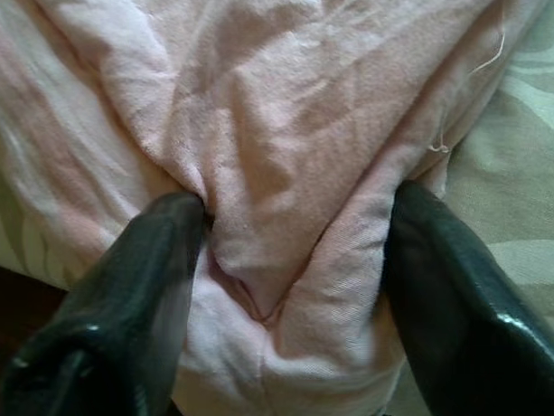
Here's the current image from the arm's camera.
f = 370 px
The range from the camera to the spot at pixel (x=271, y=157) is 8.5 cm.
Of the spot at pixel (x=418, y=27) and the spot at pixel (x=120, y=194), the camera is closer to the spot at pixel (x=418, y=27).
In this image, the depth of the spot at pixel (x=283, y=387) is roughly 8.9 cm.
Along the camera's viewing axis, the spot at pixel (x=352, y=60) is 7.8 cm out.
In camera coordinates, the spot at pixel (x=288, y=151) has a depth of 8.3 cm.
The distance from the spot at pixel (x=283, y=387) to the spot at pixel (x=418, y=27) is 8.7 cm.
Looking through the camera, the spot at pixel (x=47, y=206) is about 10.2 cm away.
